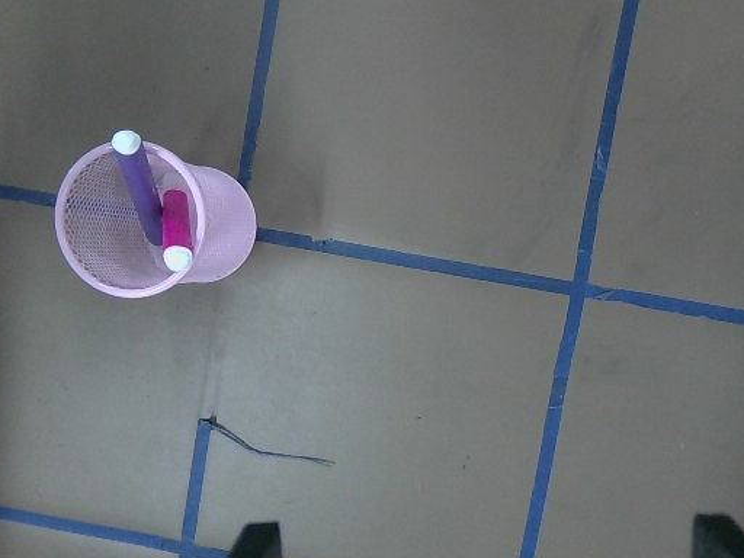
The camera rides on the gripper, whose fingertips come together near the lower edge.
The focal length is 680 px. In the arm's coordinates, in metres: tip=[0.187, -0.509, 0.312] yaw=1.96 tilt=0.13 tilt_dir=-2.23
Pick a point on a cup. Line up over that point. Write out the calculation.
Cup: pixel (225, 231)
Spot straight below the gripper: (482, 372)
Offset right in the picture ≈ -0.157 m
Offset up in the picture ≈ 0.099 m
Picture right, in the arm's axes = (cos(yaw), sin(yaw)) = (cos(1.96), sin(1.96)) = (-0.379, 0.925)
Picture up, in the arm's axes = (-sin(yaw), cos(yaw)) = (-0.925, -0.379)
Move = offset right × picture right + offset up × picture up = -0.157 × (-0.379, 0.925) + 0.099 × (-0.925, -0.379) = (-0.032, -0.183) m
New position = tip + move = (0.187, -0.509) + (-0.032, -0.183) = (0.155, -0.692) m
Distance to move = √((-0.032)² + (-0.183)²) = 0.186 m
Lined up already (within 0.02 m)? 0.186 ≥ 0.02, so no
